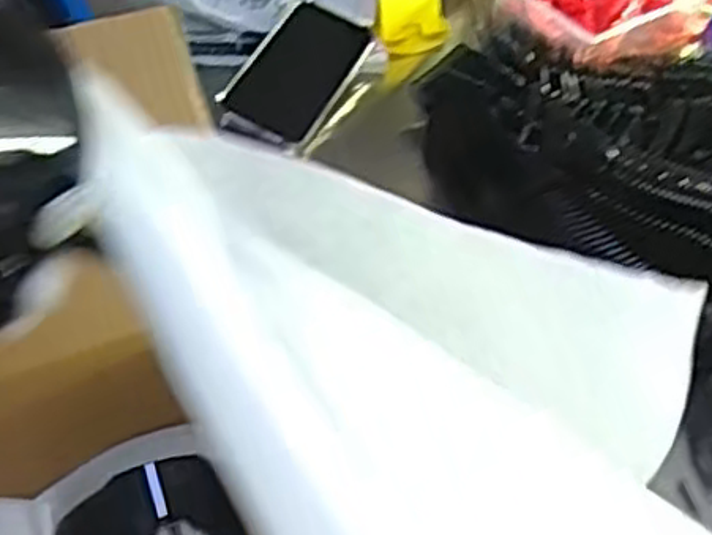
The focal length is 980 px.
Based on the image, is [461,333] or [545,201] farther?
[545,201]

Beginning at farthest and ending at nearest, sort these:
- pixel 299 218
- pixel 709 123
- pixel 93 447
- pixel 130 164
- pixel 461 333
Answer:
pixel 709 123
pixel 93 447
pixel 461 333
pixel 299 218
pixel 130 164

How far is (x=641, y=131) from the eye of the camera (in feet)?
2.37

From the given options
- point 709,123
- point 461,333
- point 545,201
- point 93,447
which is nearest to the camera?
point 461,333

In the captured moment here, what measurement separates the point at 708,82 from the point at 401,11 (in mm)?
256

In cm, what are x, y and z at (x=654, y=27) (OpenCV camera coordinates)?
(26.3, -21.3, 86.4)

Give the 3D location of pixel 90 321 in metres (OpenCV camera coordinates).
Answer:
(-0.136, 0.027, 0.498)

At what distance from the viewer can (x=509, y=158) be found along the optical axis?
0.69 metres

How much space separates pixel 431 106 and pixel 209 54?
0.18 m

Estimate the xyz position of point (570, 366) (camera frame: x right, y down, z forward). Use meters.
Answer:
(0.103, 0.047, 0.480)

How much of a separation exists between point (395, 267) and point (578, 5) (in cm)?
50.4

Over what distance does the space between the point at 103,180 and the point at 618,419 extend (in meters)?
0.29

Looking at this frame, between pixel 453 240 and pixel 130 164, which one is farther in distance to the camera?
pixel 453 240

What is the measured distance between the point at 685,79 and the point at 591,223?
0.20 metres

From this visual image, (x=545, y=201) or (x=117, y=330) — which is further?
(x=545, y=201)

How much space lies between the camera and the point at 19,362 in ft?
1.60

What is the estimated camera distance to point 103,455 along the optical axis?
0.56m

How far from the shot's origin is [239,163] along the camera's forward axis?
0.40 metres

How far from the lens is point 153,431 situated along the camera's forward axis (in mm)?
578

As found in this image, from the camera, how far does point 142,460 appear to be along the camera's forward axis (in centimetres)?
56.5

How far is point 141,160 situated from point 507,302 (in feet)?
0.64

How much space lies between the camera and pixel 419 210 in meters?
0.43

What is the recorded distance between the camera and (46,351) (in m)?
0.49
